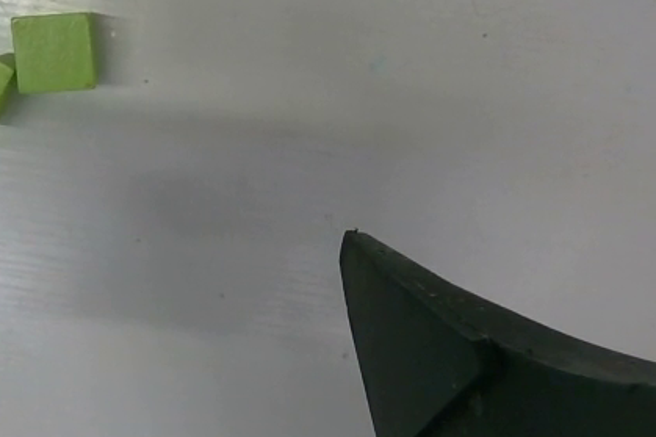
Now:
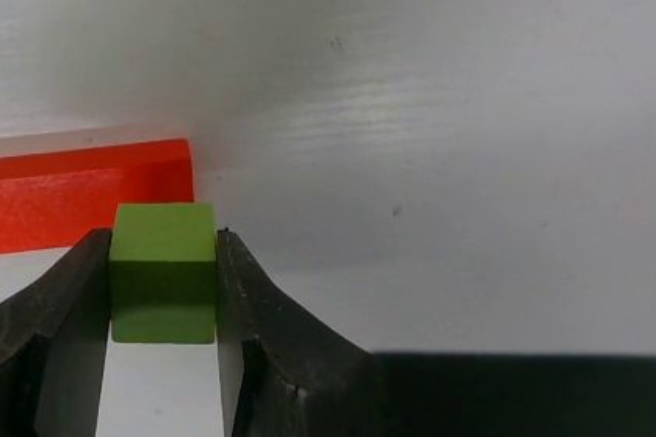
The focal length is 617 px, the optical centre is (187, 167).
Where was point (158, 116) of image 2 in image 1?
[195, 231]
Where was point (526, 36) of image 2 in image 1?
[461, 240]
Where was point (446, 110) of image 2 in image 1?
hidden
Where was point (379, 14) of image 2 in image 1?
[365, 199]
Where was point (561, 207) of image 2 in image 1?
hidden
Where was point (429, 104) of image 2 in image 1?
hidden
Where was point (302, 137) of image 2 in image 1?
[293, 273]
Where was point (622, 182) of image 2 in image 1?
hidden
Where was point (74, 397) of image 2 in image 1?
on the gripper
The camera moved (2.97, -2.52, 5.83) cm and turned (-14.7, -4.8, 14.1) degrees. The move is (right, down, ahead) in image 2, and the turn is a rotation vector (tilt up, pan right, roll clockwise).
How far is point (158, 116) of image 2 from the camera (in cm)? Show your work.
Same point in image 1: (195, 231)
Lens distortion: small
Without the rotation = (195, 231) rotated by (14.7, 4.8, -14.1) degrees = (243, 63)
Shift in x = 243 − 158 = 85 px
Pixels from centre = 243 − 187 = 56 px
Depth = (focal length × move right − pixels from centre × move ahead) / shift = (617 × 2.97 − 56 × 5.83) / 85 = (1832.49 − 326.48) / 85 = 1506.01 / 85 = 17.7 cm
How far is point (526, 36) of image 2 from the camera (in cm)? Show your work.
Same point in image 1: (461, 240)
Lens distortion: small
Without the rotation = (461, 240) rotated by (14.7, 4.8, -14.1) degrees = (521, 2)
Shift in y = 2 − 36 = -34 px
Pixels from centre = 2 − 167 = -165 px
Depth = (focal length × move down − pixels from centre × move ahead) / shift = (617 × (-2.52) − (-165) × 5.83) / (-34) = (-1554.84 − (-961.95)) / (-34) = -592.89 / (-34) = 17.4 cm
